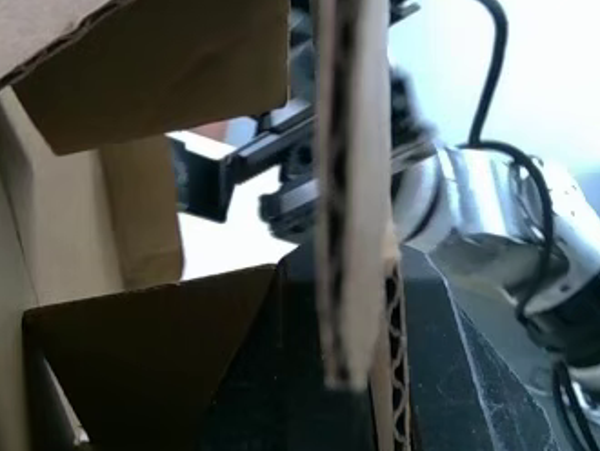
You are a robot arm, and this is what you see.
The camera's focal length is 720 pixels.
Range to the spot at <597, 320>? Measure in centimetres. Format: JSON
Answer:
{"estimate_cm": 35.6}
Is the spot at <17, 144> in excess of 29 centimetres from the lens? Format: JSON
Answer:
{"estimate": false}
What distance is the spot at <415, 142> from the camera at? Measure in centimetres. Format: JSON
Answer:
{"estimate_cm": 27.6}
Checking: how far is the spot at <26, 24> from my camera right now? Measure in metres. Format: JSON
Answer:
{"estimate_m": 0.057}
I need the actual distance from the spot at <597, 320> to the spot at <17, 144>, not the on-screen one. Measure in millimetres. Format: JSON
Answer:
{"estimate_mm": 305}
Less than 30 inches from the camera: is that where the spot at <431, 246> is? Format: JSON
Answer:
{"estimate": true}
